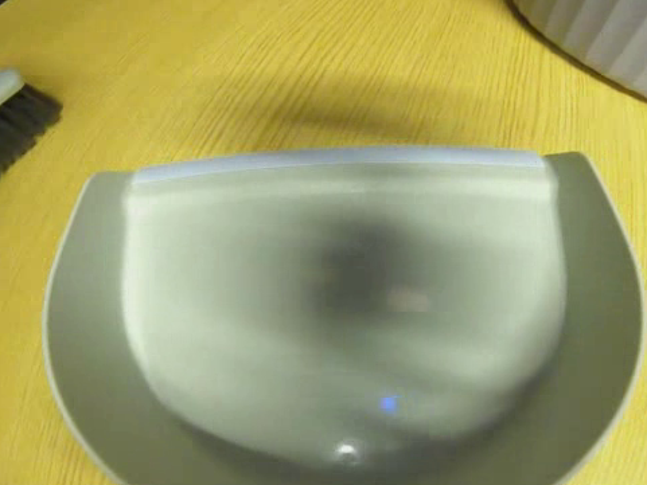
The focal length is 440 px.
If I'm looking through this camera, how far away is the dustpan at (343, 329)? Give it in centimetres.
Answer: 15.2 centimetres
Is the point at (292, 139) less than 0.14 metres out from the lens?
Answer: no
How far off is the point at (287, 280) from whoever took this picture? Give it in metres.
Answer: 0.162 metres
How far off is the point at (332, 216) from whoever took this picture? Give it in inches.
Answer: 6.7 inches
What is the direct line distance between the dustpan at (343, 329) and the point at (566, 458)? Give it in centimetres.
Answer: 9.1 centimetres
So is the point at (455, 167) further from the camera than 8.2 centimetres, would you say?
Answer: yes
